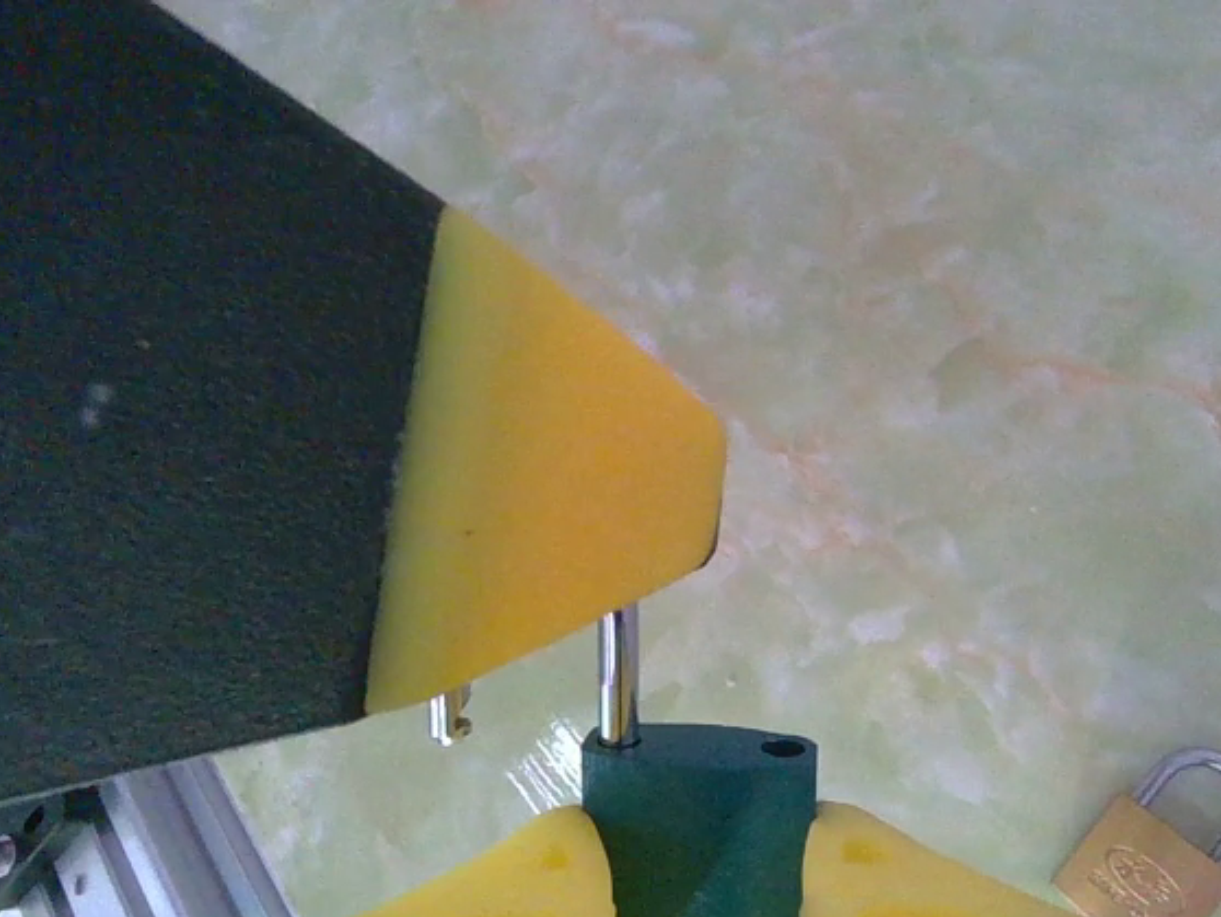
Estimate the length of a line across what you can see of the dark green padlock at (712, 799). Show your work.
Real size ≈ 2.5 cm
Edge pixels: (580, 785), (815, 811)
Size in the image = √((815 - 580)² + (811 - 785)²) = 236 px
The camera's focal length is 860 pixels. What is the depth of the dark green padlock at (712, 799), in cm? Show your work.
Depth = focal length · real size / size in the image = 860 · 2.5 / 236 = 9.1 cm
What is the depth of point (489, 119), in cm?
28.8
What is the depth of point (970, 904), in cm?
7.1
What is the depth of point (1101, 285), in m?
0.200
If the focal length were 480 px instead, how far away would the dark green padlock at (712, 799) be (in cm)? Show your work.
Depth = focal length · real size / size in the image = 480 · 2.5 / 236 = 5.1 cm
